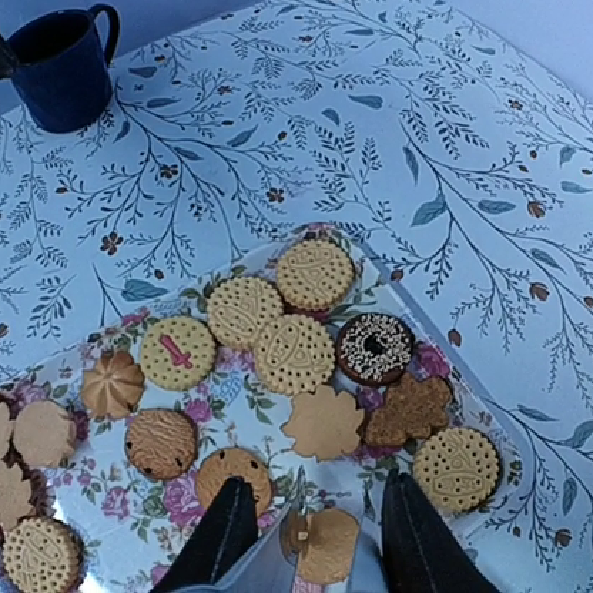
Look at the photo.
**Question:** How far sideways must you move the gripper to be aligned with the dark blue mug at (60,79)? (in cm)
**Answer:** For the dark blue mug at (60,79): 21.0 cm to the left.

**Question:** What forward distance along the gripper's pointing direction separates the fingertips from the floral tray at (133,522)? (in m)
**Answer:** Approx. 0.078 m.

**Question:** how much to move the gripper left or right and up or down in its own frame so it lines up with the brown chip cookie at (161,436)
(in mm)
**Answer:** Aligning the claw with the brown chip cookie at (161,436) in gripper coordinates takes 85 mm to the left and 113 mm down.

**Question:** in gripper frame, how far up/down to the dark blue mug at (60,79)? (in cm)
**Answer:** The up/down offset of the dark blue mug at (60,79) from the tool axis, in the end effector's frame, is 6.5 cm up.

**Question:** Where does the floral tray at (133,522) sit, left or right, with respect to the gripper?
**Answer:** Pretty sure it's left.

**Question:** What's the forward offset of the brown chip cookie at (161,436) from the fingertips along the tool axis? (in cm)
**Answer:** Something like 11.7 cm.

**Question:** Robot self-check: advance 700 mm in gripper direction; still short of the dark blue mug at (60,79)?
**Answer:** no

